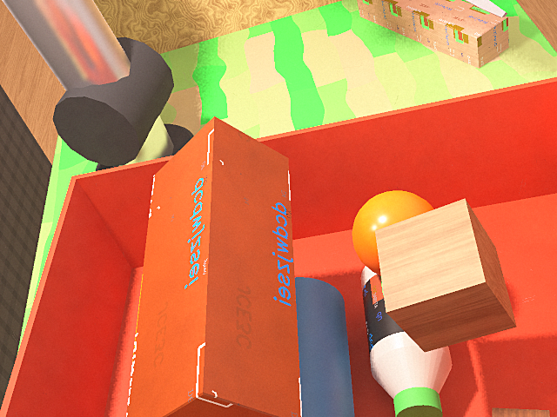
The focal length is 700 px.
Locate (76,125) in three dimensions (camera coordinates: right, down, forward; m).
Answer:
(-0.185, -0.076, 0.645)

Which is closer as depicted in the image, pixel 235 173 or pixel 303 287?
pixel 235 173

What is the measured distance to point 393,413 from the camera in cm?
49.2

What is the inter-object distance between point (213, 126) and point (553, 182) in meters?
0.300

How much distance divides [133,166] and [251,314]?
22.7 centimetres

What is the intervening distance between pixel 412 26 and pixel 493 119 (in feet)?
0.952

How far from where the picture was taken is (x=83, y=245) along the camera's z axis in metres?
0.571

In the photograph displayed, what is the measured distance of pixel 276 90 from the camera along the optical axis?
807 millimetres

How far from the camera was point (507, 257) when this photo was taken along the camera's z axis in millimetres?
559

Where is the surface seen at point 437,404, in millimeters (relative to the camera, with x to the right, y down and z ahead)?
(101, 125, 450)

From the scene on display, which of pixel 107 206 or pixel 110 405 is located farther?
pixel 107 206

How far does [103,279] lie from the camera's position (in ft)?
1.950

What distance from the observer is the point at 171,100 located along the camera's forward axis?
848 mm

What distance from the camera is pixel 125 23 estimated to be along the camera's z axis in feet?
2.949

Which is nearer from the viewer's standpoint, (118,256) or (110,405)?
(110,405)

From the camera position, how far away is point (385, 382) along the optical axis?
471mm

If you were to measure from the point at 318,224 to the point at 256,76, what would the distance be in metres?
0.285
